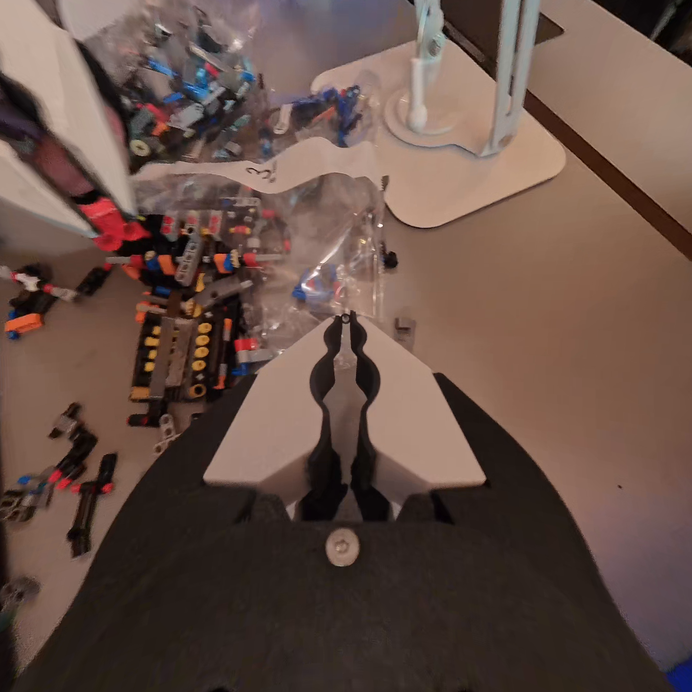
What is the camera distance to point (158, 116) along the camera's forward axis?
0.251m

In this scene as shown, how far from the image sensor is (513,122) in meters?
0.226

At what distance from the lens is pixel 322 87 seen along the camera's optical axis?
302mm

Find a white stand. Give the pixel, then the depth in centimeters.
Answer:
[479, 176], 25.5 centimeters

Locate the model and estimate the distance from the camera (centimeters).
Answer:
[180,344], 18.6 centimeters

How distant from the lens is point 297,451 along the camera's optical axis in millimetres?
69

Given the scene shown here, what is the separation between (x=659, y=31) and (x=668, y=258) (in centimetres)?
196.5

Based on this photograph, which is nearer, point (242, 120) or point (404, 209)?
point (404, 209)

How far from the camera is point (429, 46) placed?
284 millimetres

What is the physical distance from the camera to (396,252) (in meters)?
0.236

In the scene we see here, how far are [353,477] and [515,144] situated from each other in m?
0.316

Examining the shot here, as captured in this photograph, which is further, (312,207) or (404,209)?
(404,209)

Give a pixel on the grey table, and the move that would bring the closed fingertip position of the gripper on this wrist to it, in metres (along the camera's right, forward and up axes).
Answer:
[524, 355], offset (0.124, 0.051, -0.022)

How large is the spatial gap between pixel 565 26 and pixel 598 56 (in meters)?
0.059

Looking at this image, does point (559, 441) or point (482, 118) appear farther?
point (482, 118)

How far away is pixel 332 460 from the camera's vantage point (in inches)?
7.28

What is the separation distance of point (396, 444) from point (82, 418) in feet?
0.764

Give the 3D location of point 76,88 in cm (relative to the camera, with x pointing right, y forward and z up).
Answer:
(-9.1, 9.8, 8.7)

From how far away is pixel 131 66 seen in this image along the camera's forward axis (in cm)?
24.1

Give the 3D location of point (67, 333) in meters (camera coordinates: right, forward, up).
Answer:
(-0.213, 0.221, 0.009)
